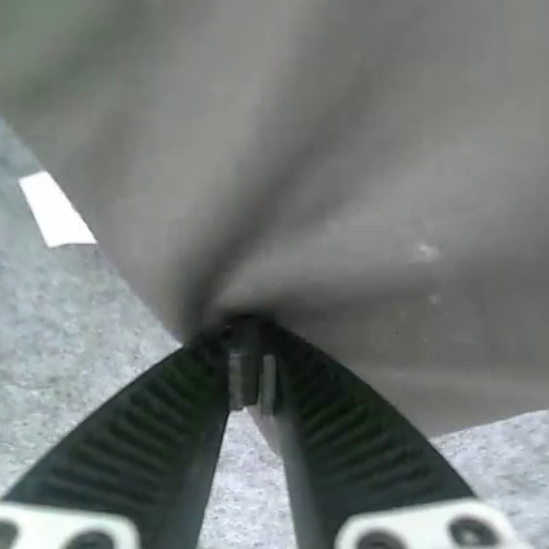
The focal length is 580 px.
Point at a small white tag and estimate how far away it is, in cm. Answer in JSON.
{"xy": [57, 209], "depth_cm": 12.4}
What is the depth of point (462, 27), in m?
0.103
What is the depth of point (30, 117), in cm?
11.0
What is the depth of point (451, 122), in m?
0.112
